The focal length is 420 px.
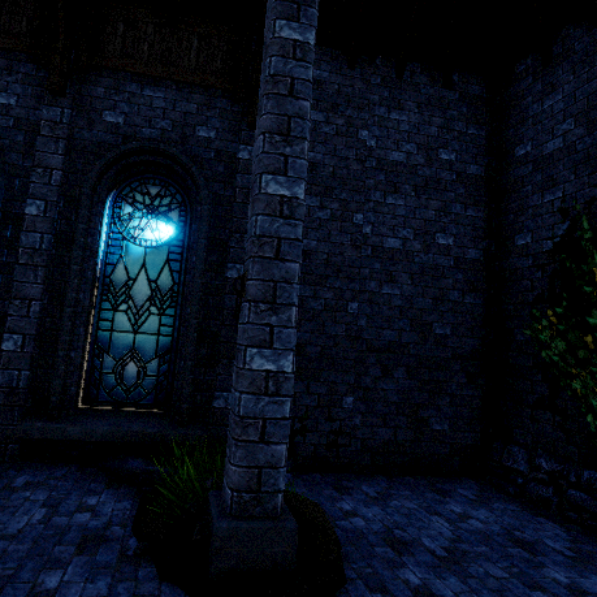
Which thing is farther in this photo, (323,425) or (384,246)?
(384,246)

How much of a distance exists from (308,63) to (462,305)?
504 cm

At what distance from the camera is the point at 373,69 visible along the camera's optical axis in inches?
290

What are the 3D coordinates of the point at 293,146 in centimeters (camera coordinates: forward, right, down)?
(386, -6, -144)

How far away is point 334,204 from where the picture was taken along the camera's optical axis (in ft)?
22.9

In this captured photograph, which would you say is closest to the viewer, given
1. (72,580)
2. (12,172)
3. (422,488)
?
(72,580)

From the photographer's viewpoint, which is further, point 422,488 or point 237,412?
point 422,488

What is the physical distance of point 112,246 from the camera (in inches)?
248

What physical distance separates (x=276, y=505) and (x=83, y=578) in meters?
1.60

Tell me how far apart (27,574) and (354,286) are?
17.7 ft

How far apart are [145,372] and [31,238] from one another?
258 cm

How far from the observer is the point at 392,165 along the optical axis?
24.0ft

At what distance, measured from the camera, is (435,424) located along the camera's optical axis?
7204 millimetres

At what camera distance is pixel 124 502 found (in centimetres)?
464

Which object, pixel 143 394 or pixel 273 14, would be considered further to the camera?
pixel 143 394

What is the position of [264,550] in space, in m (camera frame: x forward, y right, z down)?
(3.45, -0.29, 2.01)

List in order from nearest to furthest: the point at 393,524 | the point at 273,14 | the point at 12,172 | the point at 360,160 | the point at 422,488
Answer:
the point at 273,14, the point at 393,524, the point at 12,172, the point at 422,488, the point at 360,160

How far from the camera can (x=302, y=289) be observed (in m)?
6.72

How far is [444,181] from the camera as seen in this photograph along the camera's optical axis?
7.59 meters

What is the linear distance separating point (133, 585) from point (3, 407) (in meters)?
3.53

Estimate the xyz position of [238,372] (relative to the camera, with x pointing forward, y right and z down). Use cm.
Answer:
(367, -54, 64)

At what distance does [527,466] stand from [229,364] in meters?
4.58

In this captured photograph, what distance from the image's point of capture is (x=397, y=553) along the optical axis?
437cm
